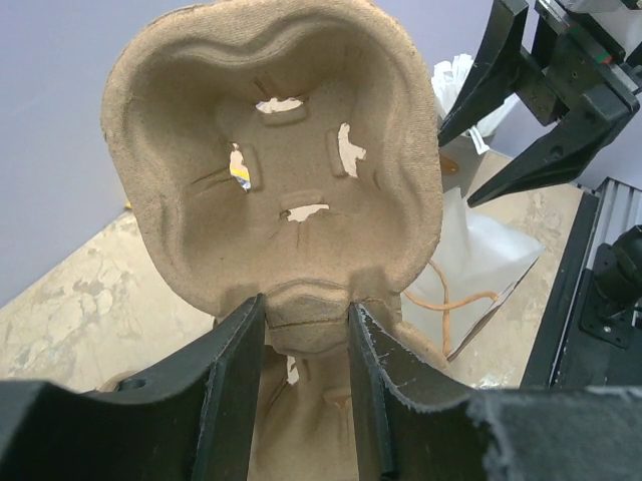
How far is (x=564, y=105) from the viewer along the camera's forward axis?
26.5 centimetres

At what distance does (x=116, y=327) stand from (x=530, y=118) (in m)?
0.869

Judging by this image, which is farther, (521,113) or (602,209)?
(521,113)

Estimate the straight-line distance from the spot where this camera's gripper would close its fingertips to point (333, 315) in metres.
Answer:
0.011

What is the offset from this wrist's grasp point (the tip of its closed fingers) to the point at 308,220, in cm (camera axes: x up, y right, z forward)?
(3.4, 0.0, 1.6)

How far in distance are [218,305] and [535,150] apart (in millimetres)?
224

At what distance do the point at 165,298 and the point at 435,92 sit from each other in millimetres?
549

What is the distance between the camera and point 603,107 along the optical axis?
0.206m

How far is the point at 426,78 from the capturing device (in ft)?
0.372

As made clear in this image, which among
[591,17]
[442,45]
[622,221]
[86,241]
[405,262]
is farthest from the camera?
[442,45]

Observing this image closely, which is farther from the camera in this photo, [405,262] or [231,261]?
[231,261]

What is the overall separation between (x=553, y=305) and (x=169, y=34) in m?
0.692

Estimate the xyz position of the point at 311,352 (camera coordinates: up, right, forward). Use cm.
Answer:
(-4.2, -0.6, 15.3)

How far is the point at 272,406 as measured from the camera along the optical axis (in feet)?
0.623

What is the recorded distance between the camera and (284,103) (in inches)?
5.93

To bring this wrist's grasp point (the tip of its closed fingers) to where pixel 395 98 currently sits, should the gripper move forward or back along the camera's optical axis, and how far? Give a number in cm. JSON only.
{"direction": "back", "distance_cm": 3.1}

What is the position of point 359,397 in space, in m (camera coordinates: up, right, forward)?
(-0.038, 0.008, 0.097)

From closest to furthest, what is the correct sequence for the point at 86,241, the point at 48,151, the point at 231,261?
the point at 231,261 → the point at 48,151 → the point at 86,241

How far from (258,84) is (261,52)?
1.5cm

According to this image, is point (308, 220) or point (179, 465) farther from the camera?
point (308, 220)

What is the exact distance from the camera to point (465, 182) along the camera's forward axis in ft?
2.376

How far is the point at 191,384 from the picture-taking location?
69 mm

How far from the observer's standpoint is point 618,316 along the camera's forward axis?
24.22 inches

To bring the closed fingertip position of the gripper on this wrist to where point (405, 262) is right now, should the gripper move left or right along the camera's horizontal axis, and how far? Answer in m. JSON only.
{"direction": "right", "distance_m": 0.035}

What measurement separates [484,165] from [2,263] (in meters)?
0.867

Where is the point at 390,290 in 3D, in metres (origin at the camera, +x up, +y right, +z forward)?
(-0.017, 0.023, 0.140)

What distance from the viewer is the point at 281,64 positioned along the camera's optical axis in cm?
12.2
